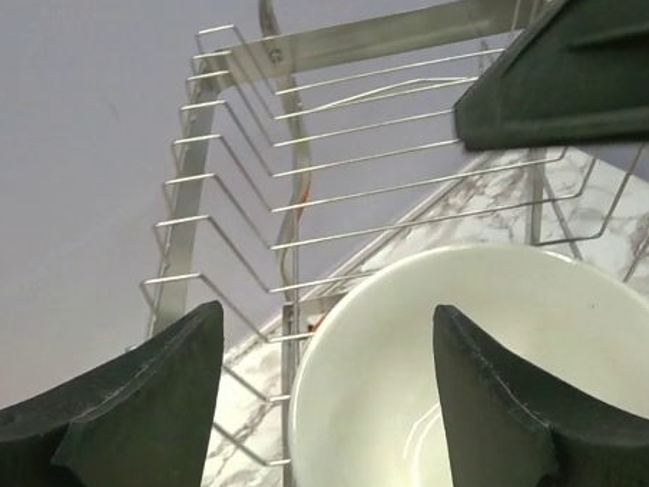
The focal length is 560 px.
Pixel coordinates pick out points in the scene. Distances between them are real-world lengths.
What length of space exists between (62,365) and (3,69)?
284 mm

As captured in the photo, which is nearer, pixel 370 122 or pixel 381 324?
pixel 381 324

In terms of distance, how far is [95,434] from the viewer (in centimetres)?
7.6

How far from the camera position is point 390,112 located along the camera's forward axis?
26.22 inches

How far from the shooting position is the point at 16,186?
44.4 centimetres

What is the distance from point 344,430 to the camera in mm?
176

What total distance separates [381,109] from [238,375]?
1.148ft

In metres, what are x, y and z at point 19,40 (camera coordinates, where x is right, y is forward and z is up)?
(-0.212, 0.399, 0.141)

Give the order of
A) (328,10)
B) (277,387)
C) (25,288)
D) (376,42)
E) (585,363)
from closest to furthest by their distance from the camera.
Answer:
(585,363)
(376,42)
(25,288)
(328,10)
(277,387)

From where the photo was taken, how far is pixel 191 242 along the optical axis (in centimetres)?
28.8

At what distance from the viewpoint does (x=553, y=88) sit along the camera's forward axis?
0.145 metres

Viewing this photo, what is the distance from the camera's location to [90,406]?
0.272 ft

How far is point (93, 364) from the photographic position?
57.5cm

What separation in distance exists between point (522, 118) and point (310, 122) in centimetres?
46.3

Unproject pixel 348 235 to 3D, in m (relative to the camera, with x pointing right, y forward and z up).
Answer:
(0.031, 0.703, 0.010)

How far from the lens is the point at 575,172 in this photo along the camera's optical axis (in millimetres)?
741

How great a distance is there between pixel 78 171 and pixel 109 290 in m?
0.127

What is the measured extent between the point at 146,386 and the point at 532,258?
5.28 inches

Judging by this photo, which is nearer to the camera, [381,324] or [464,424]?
[464,424]

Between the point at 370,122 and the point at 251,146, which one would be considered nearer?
the point at 251,146

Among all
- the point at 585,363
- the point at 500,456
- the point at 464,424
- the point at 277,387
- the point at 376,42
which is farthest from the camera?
the point at 277,387

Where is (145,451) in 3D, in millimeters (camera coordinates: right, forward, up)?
(-30, 94, -35)

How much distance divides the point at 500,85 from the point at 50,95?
1.250 feet
